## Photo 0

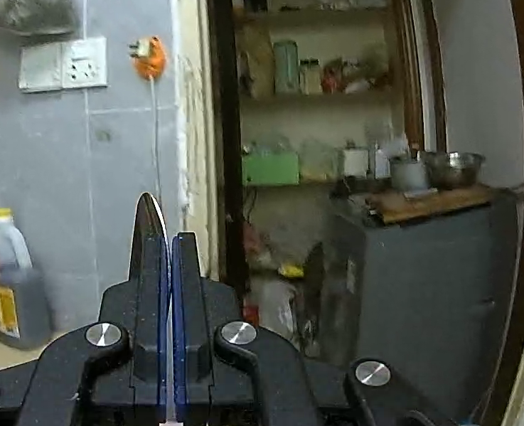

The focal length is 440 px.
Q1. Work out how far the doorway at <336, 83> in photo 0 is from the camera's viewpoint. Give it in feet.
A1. Around 6.4 ft

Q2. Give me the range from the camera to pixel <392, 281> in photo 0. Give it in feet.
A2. Around 3.6 ft

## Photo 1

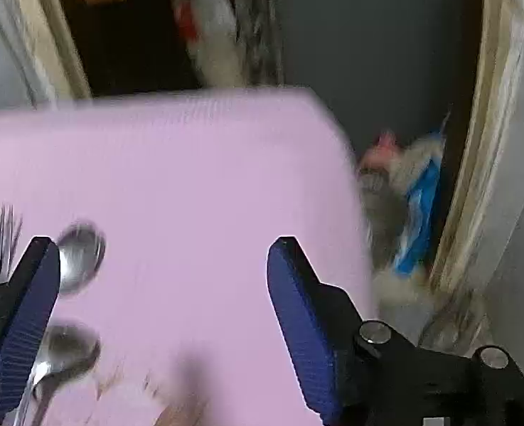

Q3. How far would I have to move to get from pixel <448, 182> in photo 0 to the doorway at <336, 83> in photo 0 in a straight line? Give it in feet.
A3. Around 3.0 ft

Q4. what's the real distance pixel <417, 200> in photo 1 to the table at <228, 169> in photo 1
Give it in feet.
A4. Around 2.7 ft

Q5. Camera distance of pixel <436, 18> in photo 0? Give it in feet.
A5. Around 5.3 ft

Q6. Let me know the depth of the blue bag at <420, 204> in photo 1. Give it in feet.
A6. Around 3.2 ft

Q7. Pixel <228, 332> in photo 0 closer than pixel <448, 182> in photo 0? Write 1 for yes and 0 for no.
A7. 1

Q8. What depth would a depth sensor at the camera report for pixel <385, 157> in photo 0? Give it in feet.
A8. Around 6.1 ft

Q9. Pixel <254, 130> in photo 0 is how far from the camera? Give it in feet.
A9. Around 6.7 ft

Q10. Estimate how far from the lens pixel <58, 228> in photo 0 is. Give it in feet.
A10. Around 2.4 ft

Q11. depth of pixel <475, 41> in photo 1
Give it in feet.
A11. Around 2.1 ft

